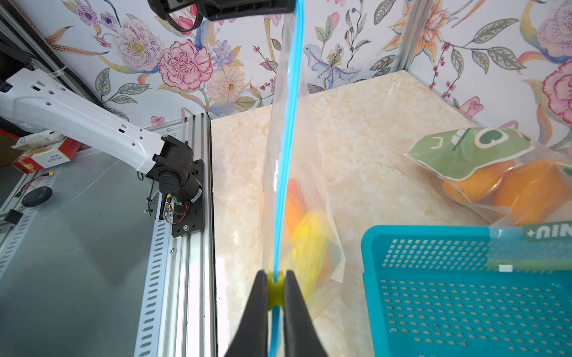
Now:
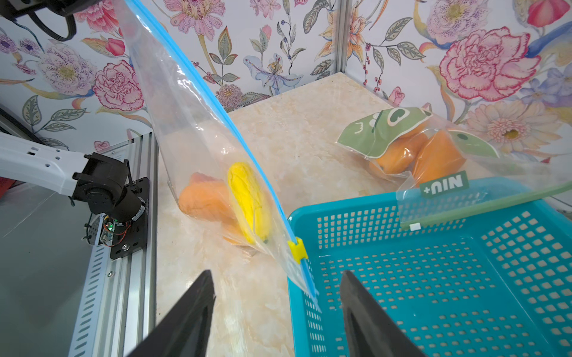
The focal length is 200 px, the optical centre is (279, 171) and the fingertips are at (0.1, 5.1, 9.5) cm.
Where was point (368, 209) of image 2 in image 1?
[452, 240]
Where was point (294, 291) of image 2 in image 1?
[375, 315]
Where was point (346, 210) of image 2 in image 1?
[427, 237]
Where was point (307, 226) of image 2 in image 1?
[380, 245]
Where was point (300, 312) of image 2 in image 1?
[383, 336]
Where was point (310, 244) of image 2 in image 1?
[377, 261]
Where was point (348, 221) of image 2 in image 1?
[425, 248]
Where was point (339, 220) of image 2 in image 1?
[415, 245]
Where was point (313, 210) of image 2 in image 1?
[391, 231]
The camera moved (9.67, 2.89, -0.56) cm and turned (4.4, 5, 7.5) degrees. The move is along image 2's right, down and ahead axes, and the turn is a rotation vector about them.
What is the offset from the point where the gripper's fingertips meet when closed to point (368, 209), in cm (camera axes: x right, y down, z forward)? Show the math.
Match in image 1: (452, 240)
Lens distortion: small
Without the rotation = (452, 240) rotated by (-4.4, -5, -7.5) degrees = (435, 231)
Disparity in x = 435 - 368 = 67 px
Pixels from centre = 435 - 279 = 156 px
Depth = (focal length · move right - pixels from centre · move ahead) / disparity = (200 · 9.67 - 156 · (-0.56)) / 67 = (1934 - (-87.36)) / 67 = 2021.36 / 67 = 30.2 cm
Right of the camera ≈ 13.4 cm
Down from the camera ≈ 5.4 cm
Offset = (right, down, depth) - fingertips = (13.4, 5.4, 30.2) - (0.1, 5.1, 9.5) = (13.3, 0.3, 20.7) cm
Between the fingers? no
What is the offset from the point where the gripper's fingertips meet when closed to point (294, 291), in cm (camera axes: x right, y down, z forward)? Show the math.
Match in image 1: (375, 315)
Lens distortion: small
Without the rotation = (375, 315) rotated by (-4.4, -5, -7.5) degrees = (378, 320)
Disparity in x = 378 - 294 = 84 px
Pixels from centre = 378 - 279 = 99 px
Depth = (focal length · move right - pixels from centre · move ahead) / disparity = (200 · 9.67 - 99 · (-0.56)) / 84 = (1934 - (-55.44)) / 84 = 1989.44 / 84 = 23.7 cm
Right of the camera ≈ 1.8 cm
Down from the camera ≈ 13.3 cm
Offset = (right, down, depth) - fingertips = (1.8, 13.3, 23.7) - (0.1, 5.1, 9.5) = (1.7, 8.2, 14.2) cm
Between the fingers? no
